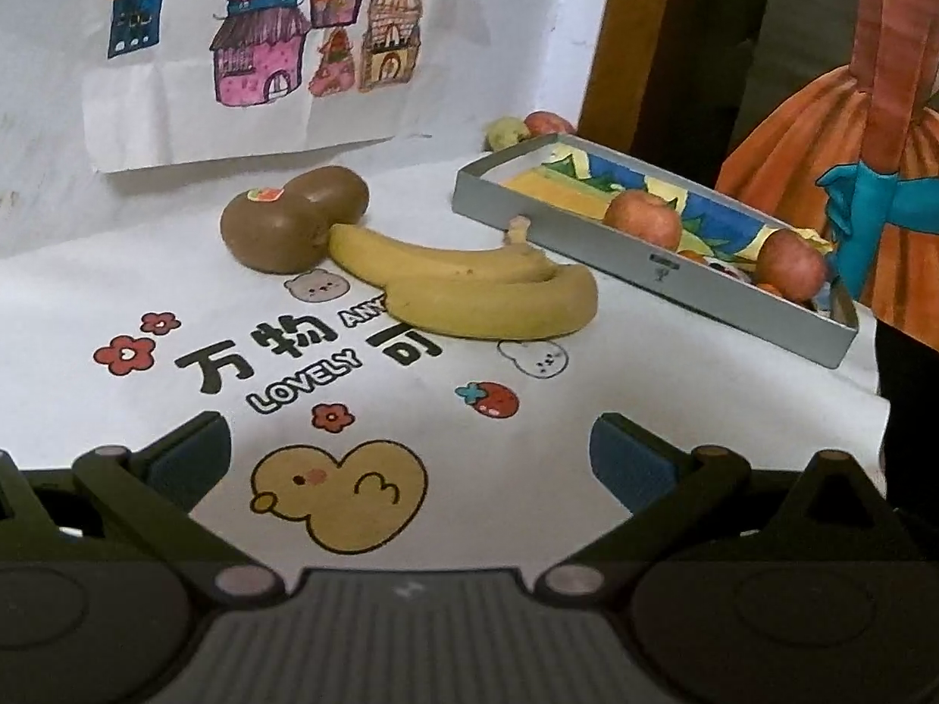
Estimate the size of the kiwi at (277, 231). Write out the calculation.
Physical size ~ 6.5 cm
Edges: (220, 231), (327, 231)
Apparent size = 327 - 220 = 107 px
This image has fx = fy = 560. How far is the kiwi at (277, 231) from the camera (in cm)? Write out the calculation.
Distance from the camera = focal length * physical size / apparent size = 560 * 6.5 / 107 = 34.0 cm
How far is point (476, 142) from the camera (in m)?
0.653
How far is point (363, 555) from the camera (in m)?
0.182
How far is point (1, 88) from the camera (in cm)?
24.8
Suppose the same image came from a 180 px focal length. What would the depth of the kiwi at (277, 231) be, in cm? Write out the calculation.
Distance from the camera = focal length * physical size / apparent size = 180 * 6.5 / 107 = 10.9 cm
